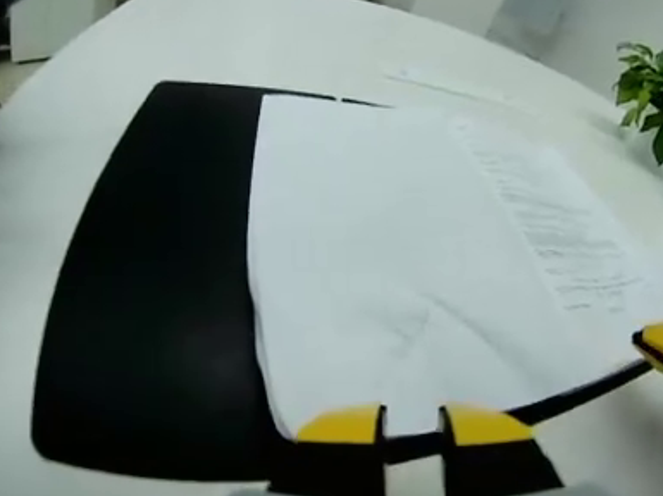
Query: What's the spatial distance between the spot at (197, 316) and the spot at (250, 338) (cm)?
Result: 2.9
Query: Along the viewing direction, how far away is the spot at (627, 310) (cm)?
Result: 21.6
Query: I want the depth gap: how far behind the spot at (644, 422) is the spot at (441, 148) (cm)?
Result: 15.5
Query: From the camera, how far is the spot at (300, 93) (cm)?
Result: 33.9
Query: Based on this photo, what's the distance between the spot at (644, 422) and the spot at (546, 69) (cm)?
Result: 123.1
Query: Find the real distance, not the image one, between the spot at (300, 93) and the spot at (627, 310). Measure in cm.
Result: 36.0
